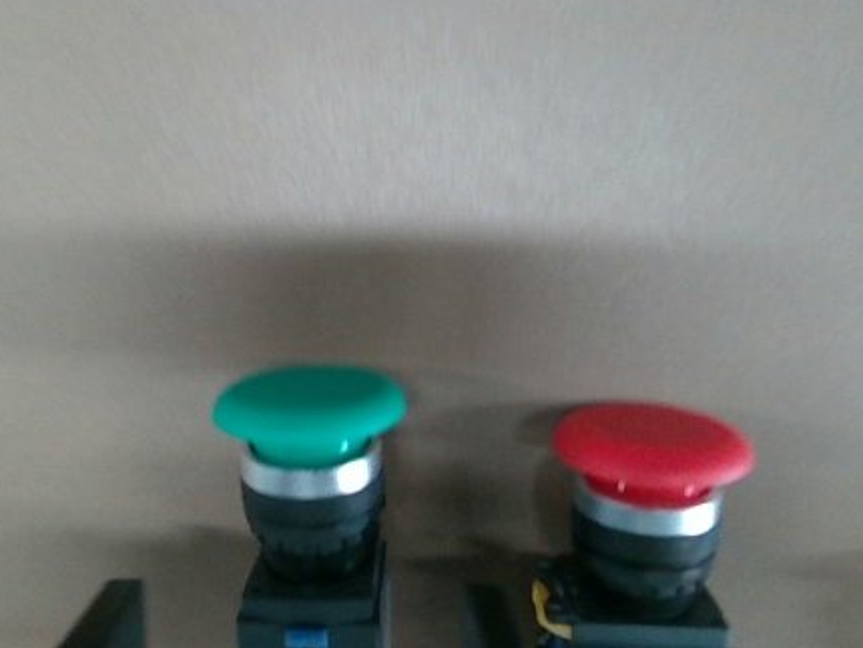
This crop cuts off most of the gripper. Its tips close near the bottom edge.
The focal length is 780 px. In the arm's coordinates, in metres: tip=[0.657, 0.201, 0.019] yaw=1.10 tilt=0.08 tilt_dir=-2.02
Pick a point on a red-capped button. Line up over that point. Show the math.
Red-capped button: at (653, 544)
Spot straight below the gripper: (309, 620)
Error right in the image ≈ 0.070 m
Error up in the image ≈ 0.019 m
Image right, in the arm's axes = (cos(yaw), sin(yaw)) = (cos(1.10), sin(1.10)) = (0.454, 0.891)
Image up, in the arm's axes = (-sin(yaw), cos(yaw)) = (-0.891, 0.454)
Move = error right · image right + error up · image up = 0.070 · (0.454, 0.891) + 0.019 · (-0.891, 0.454) = (0.015, 0.071) m
New position = tip + move = (0.657, 0.201) + (0.015, 0.071) = (0.672, 0.272) m
Distance to move = √(0.015² + 0.071²) = 0.073 m
Lined up before the move (within 0.02 m)? 0.073 ≥ 0.02, so no
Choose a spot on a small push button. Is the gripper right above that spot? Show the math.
Small push button: at (310, 556)
Spot straight below the gripper: (309, 620)
Error right in the image ≈ 0.002 m
Error up in the image ≈ 0.017 m
Image right, in the arm's axes = (cos(yaw), sin(yaw)) = (cos(1.10), sin(1.10)) = (0.454, 0.891)
Image up, in the arm's axes = (-sin(yaw), cos(yaw)) = (-0.891, 0.454)
Move = error right · image right + error up · image up = 0.002 · (0.454, 0.891) + 0.017 · (-0.891, 0.454) = (-0.014, 0.010) m
New position = tip + move = (0.657, 0.201) + (-0.014, 0.010) = (0.643, 0.211) m
Distance to move = √((-0.014)² + 0.010²) = 0.017 m
Lined up (within 0.02 m)? 0.017 < 0.02, so yes
